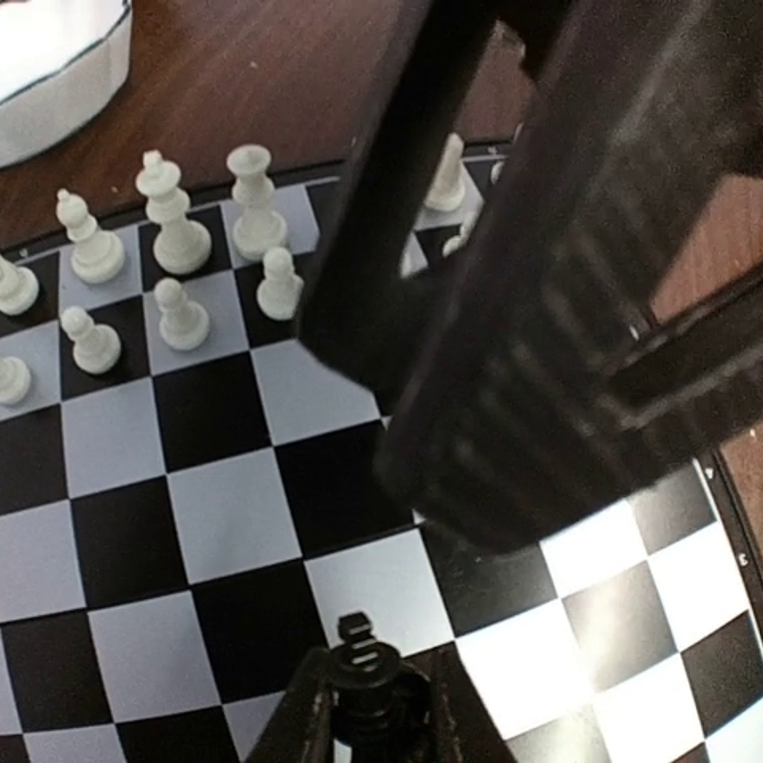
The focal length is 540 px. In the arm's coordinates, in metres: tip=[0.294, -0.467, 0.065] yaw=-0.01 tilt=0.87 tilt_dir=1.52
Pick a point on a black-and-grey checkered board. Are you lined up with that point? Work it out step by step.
Black-and-grey checkered board: pixel (134, 544)
Where the gripper would land, going straight down: (375, 663)
Gap right in the picture ≈ -0.066 m
Gap up in the picture ≈ 0.027 m
Picture right, in the arm's axes = (cos(yaw), sin(yaw)) = (cos(-0.01), sin(-0.01)) = (1.000, -0.010)
Picture up, in the arm's axes = (-sin(yaw), cos(yaw)) = (0.010, 1.000)
Move = gap right × picture right + gap up × picture up = -0.066 × (1.000, -0.010) + 0.027 × (0.010, 1.000) = (-0.066, 0.028) m
New position = tip + move = (0.294, -0.467) + (-0.066, 0.028) = (0.228, -0.439) m
Distance to move = √((-0.066)² + 0.028²) = 0.072 m
Lined up (within 0.02 m)? 0.072 ≥ 0.02, so no
